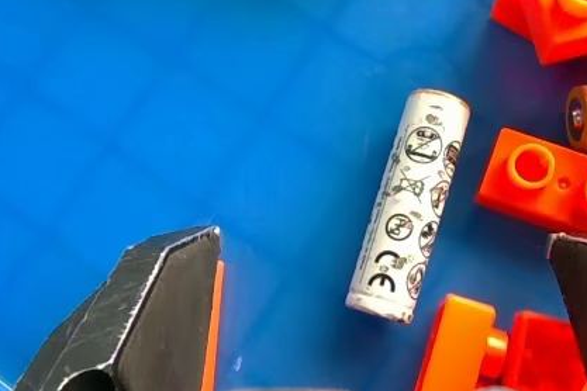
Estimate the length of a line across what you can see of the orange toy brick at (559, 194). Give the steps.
Physical span ≈ 1.7 cm
Edge pixels: (549, 228), (574, 151)
Span in pixels = √((574 − 549)² + (228 − 151)²) = 81 px
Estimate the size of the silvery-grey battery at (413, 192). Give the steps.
Physical span ≈ 5.0 cm
Edge pixels: (377, 314), (444, 91)
Span in pixels = √((444 − 377)² + (314 − 91)²) = 233 px
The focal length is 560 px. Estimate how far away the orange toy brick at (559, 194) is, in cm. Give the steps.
Distance = focal length × physical span ÷ span in pixels = 560 × 1.7 ÷ 81 = 11.8 cm
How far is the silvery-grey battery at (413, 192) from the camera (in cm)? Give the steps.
Distance = focal length × physical span ÷ span in pixels = 560 × 5.0 ÷ 233 = 12.0 cm
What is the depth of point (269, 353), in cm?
12.2
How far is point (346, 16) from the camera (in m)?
0.138
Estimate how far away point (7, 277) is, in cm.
12.7
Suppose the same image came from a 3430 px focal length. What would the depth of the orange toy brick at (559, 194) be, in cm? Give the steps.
Distance = focal length × physical span ÷ span in pixels = 3430 × 1.7 ÷ 81 = 72.0 cm
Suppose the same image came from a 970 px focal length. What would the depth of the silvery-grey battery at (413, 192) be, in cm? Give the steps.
Distance = focal length × physical span ÷ span in pixels = 970 × 5.0 ÷ 233 = 20.8 cm
